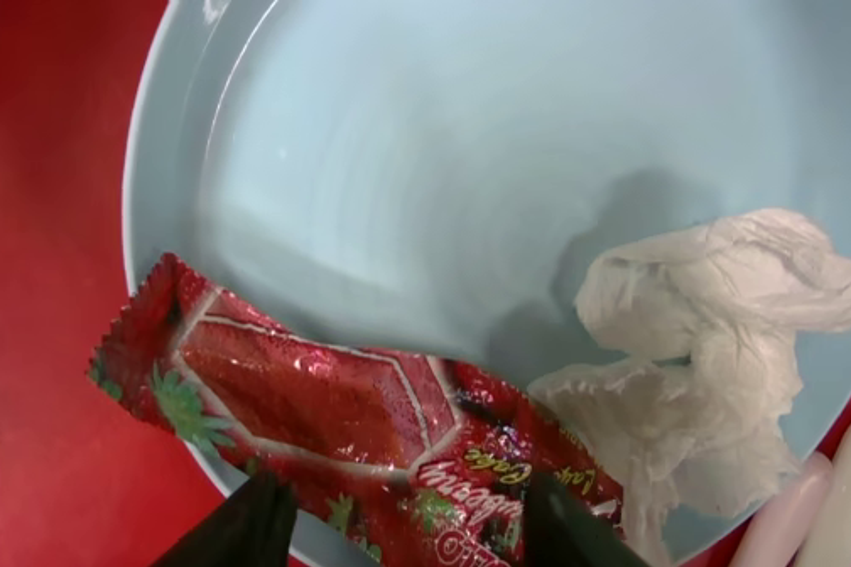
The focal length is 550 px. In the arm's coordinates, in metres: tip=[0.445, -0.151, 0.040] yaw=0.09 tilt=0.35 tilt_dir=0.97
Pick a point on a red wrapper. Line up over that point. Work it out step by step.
Red wrapper: at (358, 405)
Where the gripper would land: (387, 461)
Offset right in the image: about -0.005 m
Offset up in the image: about 0.010 m
Image right, in the arm's axes = (cos(yaw), sin(yaw)) = (cos(0.09), sin(0.09)) = (0.996, 0.090)
Image up, in the arm's axes = (-sin(yaw), cos(yaw)) = (-0.090, 0.996)
Move = offset right * image right + offset up * image up = -0.005 * (0.996, 0.090) + 0.010 * (-0.090, 0.996) = (-0.006, 0.010) m
New position = tip + move = (0.445, -0.151) + (-0.006, 0.010) = (0.439, -0.141) m
Length of the move = sqrt((-0.006)^2 + 0.010^2) = 0.012 m
Lined up before moving (within 0.02 m)? 0.012 < 0.02, so yes
